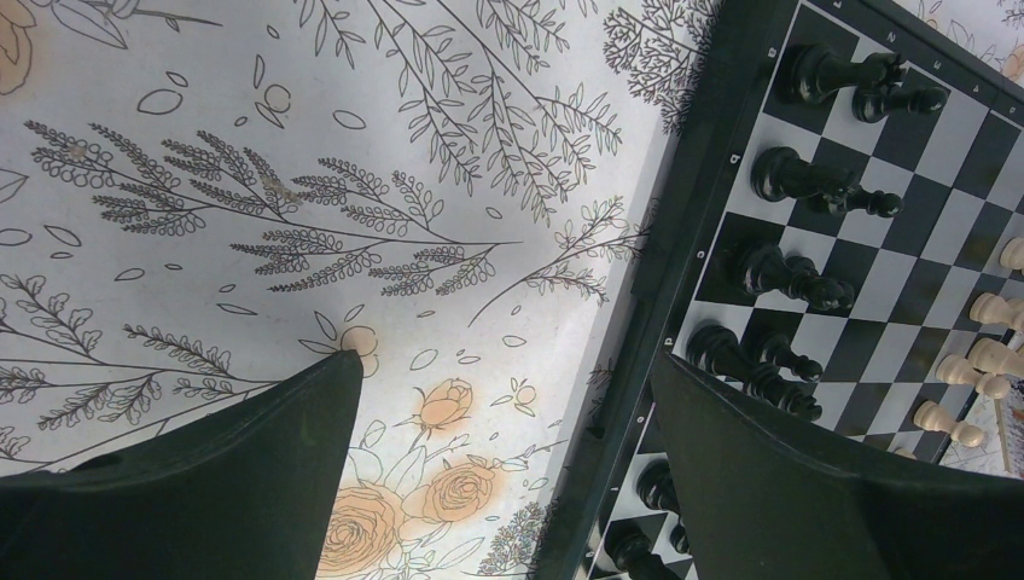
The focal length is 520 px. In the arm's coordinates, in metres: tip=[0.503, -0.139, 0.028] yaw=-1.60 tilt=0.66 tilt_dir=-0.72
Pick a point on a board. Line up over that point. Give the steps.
Board: at (915, 260)
Spot straight below the gripper: (476, 329)
Gap right in the picture ≈ 0.205 m
Gap up in the picture ≈ 0.002 m
Picture right, in the arm's axes = (cos(yaw), sin(yaw)) = (cos(-1.60), sin(-1.60)) = (-0.029, -1.000)
Picture up, in the arm's axes = (-sin(yaw), cos(yaw)) = (1.000, -0.029)
Move = gap right * picture right + gap up * picture up = 0.205 * (-0.029, -1.000) + 0.002 * (1.000, -0.029) = (-0.004, -0.205) m
New position = tip + move = (0.503, -0.139) + (-0.004, -0.205) = (0.499, -0.344) m
Distance to move = sqrt((-0.004)^2 + (-0.205)^2) = 0.205 m
Lined up to begin with (within 0.02 m)? 0.205 >= 0.02, so no
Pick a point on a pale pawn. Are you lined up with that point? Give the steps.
Pale pawn: at (990, 308)
Spot straight below the gripper: (476, 329)
Gap right in the picture ≈ 0.282 m
Gap up in the picture ≈ -0.034 m (measured in the arm's xy plane; from this camera angle, the point appears above the landing spot)
Picture right, in the arm's axes = (cos(yaw), sin(yaw)) = (cos(-1.60), sin(-1.60)) = (-0.029, -1.000)
Picture up, in the arm's axes = (-sin(yaw), cos(yaw)) = (1.000, -0.029)
Move = gap right * picture right + gap up * picture up = 0.282 * (-0.029, -1.000) + (-0.034) * (1.000, -0.029) = (-0.042, -0.281) m
New position = tip + move = (0.503, -0.139) + (-0.042, -0.281) = (0.461, -0.420) m
Distance to move = sqrt((-0.042)^2 + (-0.281)^2) = 0.284 m
Lined up (within 0.02 m)? 0.284 >= 0.02, so no
